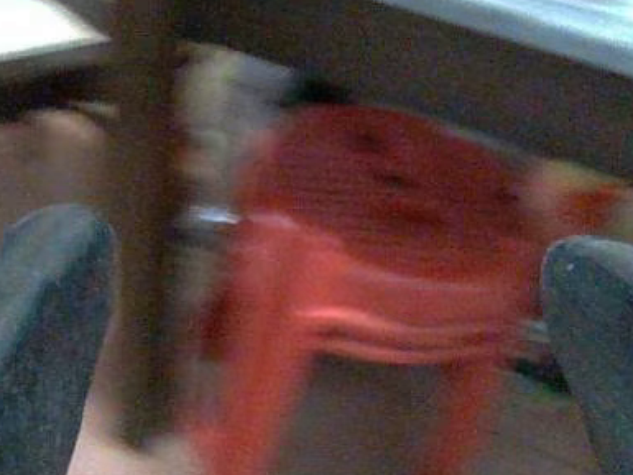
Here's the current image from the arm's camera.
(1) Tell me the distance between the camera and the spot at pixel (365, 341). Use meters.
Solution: 0.603 m.
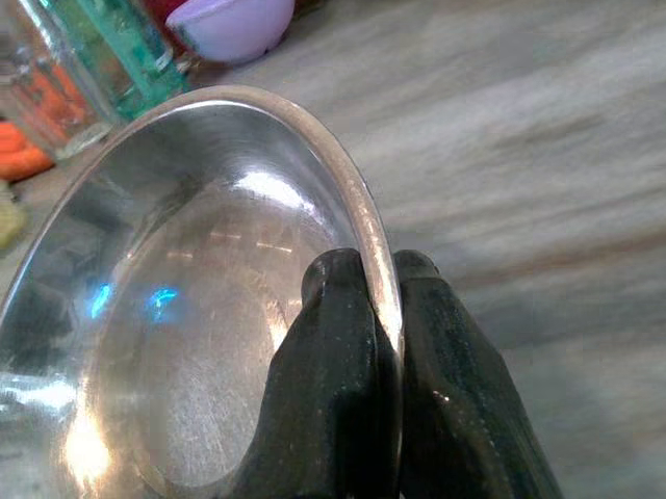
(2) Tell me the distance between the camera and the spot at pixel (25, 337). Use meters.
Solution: 0.157 m.
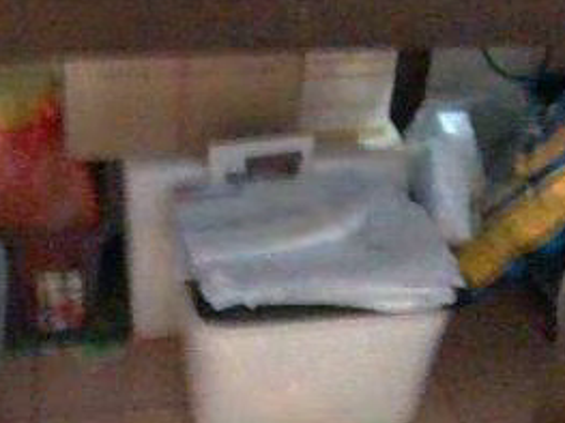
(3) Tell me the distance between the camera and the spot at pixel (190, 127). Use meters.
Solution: 1.112 m.
